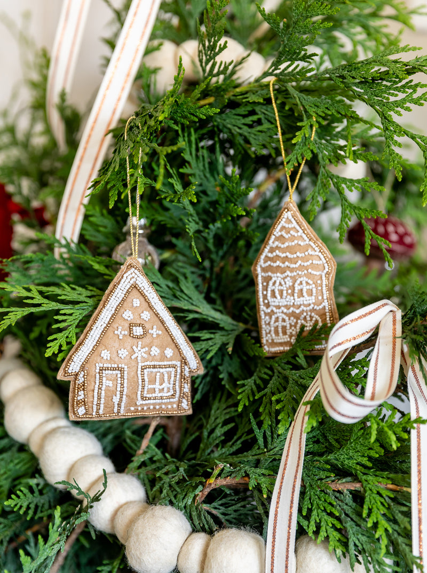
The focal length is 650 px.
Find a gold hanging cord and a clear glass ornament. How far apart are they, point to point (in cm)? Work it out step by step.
Gold hanging cord: pixel (129, 196), depth ≈ 41.5 cm
Clear glass ornament: pixel (141, 242), depth ≈ 46.4 cm
Gap in the image plane ≈ 2.6 cm
Depth gap = 46.4 - 41.5 = 4.9 cm
Total distance = √(gap in the image plane² + depth gap²) = √(2.6² + 4.9²) = 5.5 cm
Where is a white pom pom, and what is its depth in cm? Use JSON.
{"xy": [65, 451], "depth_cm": 44.5}
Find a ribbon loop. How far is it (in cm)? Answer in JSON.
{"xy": [378, 365], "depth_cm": 38.7}
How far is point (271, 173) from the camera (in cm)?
52.9
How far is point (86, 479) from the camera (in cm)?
43.1
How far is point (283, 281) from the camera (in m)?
0.45
